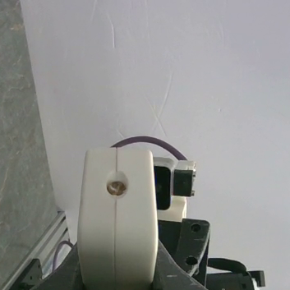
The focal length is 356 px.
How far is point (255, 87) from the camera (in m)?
0.697
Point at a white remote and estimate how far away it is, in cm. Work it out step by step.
Pixel: (116, 213)
Opposite edges: (80, 270), (153, 270)
Apparent span = 153 − 80 = 73 px
Physical span ≈ 2.0 cm
Distance = focal length × physical span ÷ apparent span = 356 × 2.0 ÷ 73 = 9.8 cm
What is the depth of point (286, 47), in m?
0.667
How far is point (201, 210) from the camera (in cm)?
79.5
